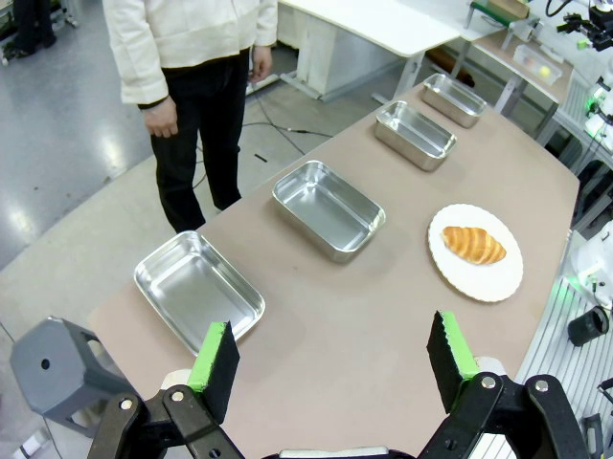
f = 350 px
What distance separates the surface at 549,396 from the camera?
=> Approximately 3.0 inches.
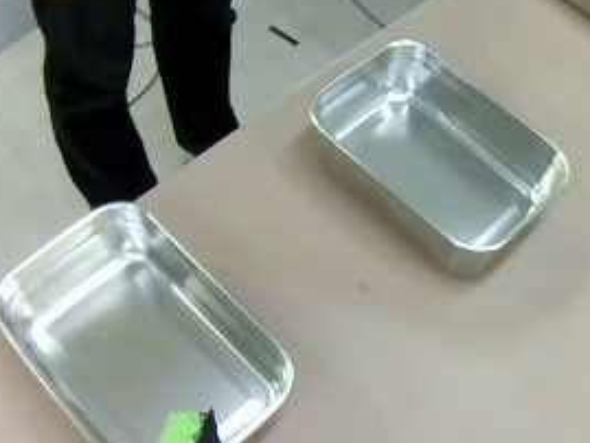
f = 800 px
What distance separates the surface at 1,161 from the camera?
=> Approximately 67.3 inches.
